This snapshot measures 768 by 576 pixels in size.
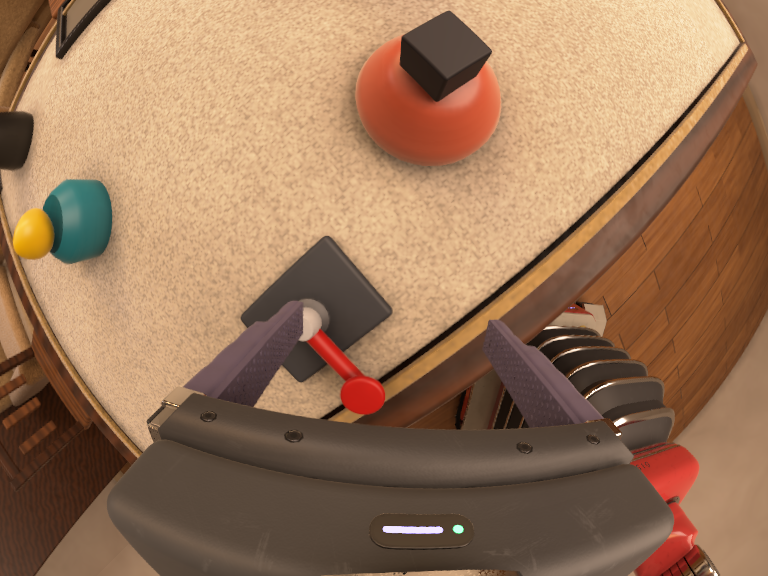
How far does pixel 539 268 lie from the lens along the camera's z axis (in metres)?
0.243

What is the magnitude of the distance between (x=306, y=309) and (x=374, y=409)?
3.98 inches

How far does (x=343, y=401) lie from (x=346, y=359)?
0.118 feet

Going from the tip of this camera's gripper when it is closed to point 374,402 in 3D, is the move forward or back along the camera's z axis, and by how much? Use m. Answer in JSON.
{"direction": "forward", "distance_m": 0.033}

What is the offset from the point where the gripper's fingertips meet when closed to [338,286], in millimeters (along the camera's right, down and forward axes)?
(-47, -28, 49)

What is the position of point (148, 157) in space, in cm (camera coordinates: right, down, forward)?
(-25.0, -13.8, 23.3)

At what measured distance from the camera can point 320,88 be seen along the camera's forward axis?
221 millimetres

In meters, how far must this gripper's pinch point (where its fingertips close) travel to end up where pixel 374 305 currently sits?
0.057

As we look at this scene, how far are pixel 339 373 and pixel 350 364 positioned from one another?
1.2cm

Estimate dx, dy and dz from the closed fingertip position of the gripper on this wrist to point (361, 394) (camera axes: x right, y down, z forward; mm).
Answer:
(-26, 60, 32)

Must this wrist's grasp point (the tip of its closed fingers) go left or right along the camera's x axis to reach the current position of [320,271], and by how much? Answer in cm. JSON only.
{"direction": "left", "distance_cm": 6.2}

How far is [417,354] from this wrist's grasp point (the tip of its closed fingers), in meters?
0.094

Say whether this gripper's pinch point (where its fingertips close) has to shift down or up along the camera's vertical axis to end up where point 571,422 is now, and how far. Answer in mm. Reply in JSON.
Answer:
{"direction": "down", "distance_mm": 24}

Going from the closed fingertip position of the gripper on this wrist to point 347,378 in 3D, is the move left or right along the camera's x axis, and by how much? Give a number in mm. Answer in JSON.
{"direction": "left", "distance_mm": 39}

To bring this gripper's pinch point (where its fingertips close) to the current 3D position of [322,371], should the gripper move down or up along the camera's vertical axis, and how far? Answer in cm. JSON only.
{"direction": "down", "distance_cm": 5.4}

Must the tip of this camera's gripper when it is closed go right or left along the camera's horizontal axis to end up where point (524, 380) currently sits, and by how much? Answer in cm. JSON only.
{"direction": "right", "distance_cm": 6.3}

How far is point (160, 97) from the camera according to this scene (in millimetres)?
217

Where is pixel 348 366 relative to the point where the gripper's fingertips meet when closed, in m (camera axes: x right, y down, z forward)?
(-0.037, 0.038, 0.040)

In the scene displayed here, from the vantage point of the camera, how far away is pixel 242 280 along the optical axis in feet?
0.864

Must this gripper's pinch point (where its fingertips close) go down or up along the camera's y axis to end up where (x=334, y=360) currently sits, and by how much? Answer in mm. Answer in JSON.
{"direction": "down", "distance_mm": 32}
